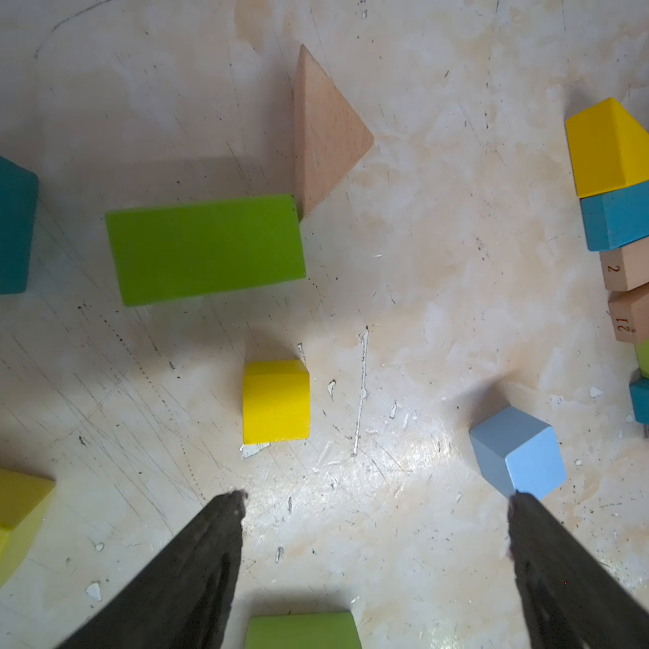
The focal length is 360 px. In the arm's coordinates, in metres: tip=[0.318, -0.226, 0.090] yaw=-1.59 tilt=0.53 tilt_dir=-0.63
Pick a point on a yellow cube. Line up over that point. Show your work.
Yellow cube: pixel (276, 402)
Going straight down, the gripper lands at: (315, 419)
Gap right in the image ~ -0.019 m
Gap up in the image ~ 0.017 m
Image right, in the arm's axes = (cos(yaw), sin(yaw)) = (cos(-1.59), sin(-1.59)) = (-0.019, -1.000)
Image up, in the arm's axes = (-sin(yaw), cos(yaw)) = (1.000, -0.019)
Move = gap right * image right + gap up * image up = -0.019 * (-0.019, -1.000) + 0.017 * (1.000, -0.019) = (0.017, 0.019) m
Goal = tip + move = (0.318, -0.226) + (0.017, 0.019) = (0.335, -0.207) m
Distance to move = sqrt(0.017**2 + 0.019**2) = 0.025 m
Already lined up (within 0.02 m)? 0.025 >= 0.02, so no
